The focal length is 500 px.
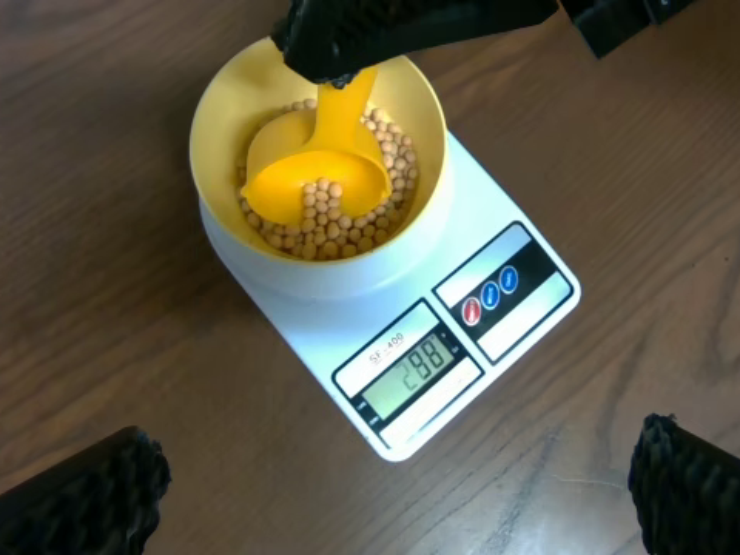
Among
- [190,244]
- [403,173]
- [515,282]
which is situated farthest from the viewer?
[190,244]

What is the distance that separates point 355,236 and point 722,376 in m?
0.240

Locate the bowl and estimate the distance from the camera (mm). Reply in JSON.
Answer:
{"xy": [290, 275], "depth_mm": 235}

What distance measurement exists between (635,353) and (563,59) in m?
0.206

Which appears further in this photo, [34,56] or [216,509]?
[34,56]

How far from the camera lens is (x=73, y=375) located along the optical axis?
294 millimetres

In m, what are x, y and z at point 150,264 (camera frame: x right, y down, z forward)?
(-0.131, -0.008, 0.308)

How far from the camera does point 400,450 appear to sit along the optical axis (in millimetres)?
269

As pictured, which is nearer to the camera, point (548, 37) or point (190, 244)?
point (190, 244)

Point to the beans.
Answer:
[390, 154]

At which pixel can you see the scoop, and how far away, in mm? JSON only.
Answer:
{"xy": [307, 167], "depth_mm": 242}

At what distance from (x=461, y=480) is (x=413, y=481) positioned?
27mm

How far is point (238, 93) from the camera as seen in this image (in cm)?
25.3

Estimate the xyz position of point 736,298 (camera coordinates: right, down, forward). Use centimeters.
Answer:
(23.3, 1.3, 30.3)

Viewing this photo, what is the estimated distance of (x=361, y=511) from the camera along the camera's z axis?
27.7 centimetres

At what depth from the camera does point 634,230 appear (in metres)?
0.313

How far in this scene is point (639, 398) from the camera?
29.0cm

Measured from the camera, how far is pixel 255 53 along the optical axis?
24.4 cm

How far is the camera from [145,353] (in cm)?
29.6

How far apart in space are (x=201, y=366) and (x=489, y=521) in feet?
0.610
